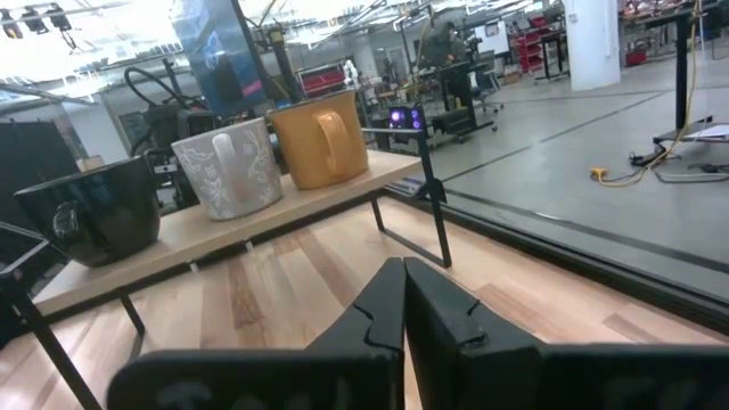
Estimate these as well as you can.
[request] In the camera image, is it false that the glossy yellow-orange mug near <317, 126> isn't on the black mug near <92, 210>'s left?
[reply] No
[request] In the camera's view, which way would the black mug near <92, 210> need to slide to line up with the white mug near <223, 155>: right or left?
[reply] Right
